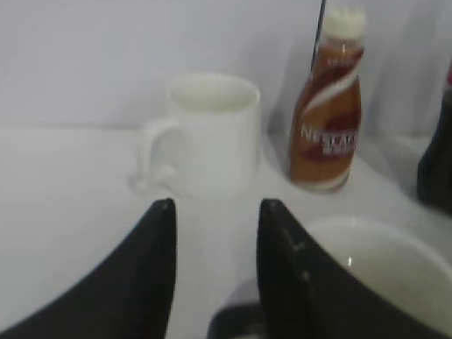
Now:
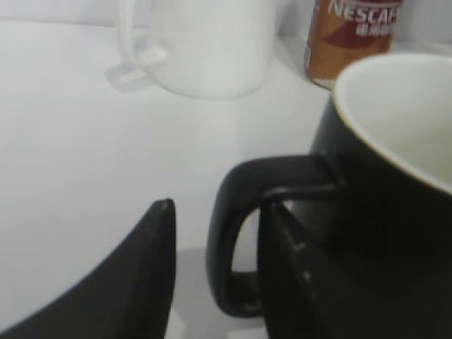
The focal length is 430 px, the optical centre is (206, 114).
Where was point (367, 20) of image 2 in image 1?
[330, 145]
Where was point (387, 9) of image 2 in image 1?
[346, 136]
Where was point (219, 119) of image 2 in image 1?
[216, 225]
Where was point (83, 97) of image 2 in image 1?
[111, 205]
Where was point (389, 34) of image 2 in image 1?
[349, 152]
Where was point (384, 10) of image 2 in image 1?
[343, 137]
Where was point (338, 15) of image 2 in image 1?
[308, 139]
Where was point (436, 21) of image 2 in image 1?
[399, 119]
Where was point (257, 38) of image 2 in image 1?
[246, 157]
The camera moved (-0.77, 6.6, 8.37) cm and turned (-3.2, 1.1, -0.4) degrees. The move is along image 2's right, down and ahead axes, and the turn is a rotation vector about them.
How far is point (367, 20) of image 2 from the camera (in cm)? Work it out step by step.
In image 1: (330, 145)
Lens distortion: small
With the camera's turn undone = (330, 145) rotated by (3.2, -1.1, 0.4) degrees = (321, 122)
Disparity in y = 122 - 20 = 102 px
Pixels from centre = 122 - 114 = 8 px
Depth = (focal length * move down - pixels from centre * move ahead) / disparity = (430 * 6.6 - 8 * 8.37) / 102 = (2838 - 66.96) / 102 = 2771.04 / 102 = 27.2 cm
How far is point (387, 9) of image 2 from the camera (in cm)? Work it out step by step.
In image 1: (346, 136)
Lens distortion: small
With the camera's turn undone = (346, 136) rotated by (3.2, -1.1, 0.4) degrees = (337, 113)
Disparity in y = 113 - 9 = 104 px
Pixels from centre = 113 - 114 = -1 px
Depth = (focal length * move down - pixels from centre * move ahead) / disparity = (430 * 6.6 - (-1) * 8.37) / 104 = (2838 - (-8.37)) / 104 = 2846.37 / 104 = 27.4 cm
